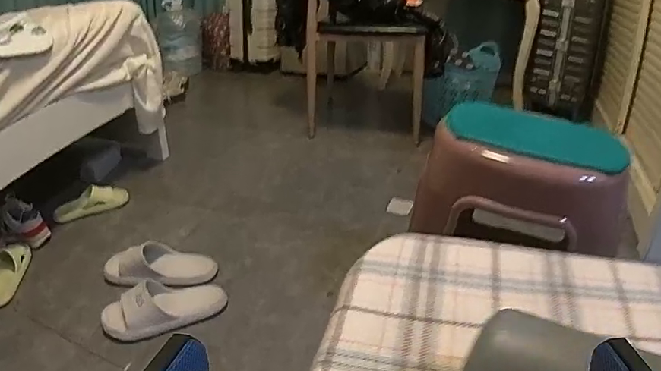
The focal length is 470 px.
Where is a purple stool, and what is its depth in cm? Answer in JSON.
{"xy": [505, 162], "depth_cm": 66.1}
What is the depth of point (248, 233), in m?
1.235
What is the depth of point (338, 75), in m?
2.460
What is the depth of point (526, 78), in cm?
220.2
